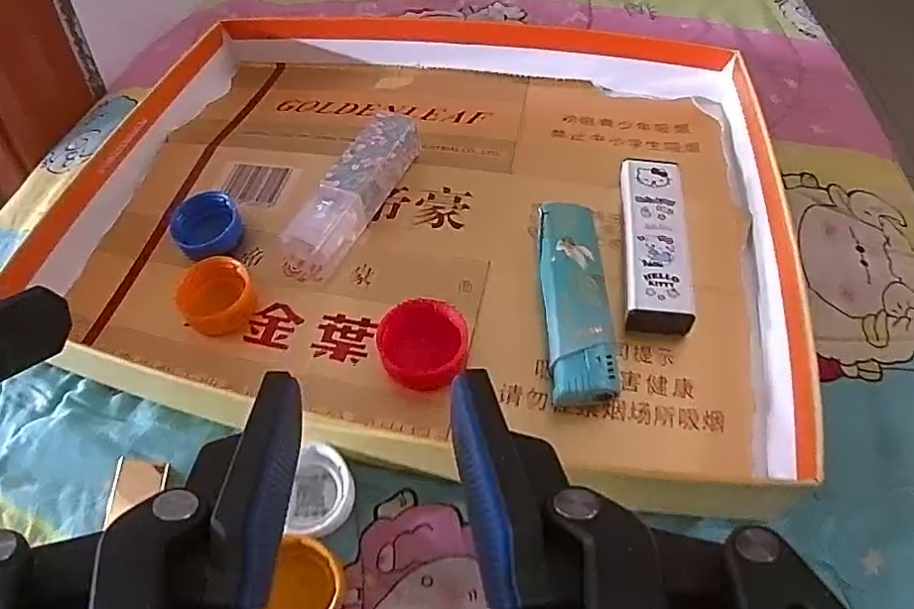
Which side edge of the image does the blue cap located at [207, 224] manage to be nearer to than the teal lighter, right or left?
Answer:
Left.
Which way, left or right in the camera's view, would the blue cap located at [207, 224] move if kicked on the side turned away from the teal lighter?
Answer:
Right.
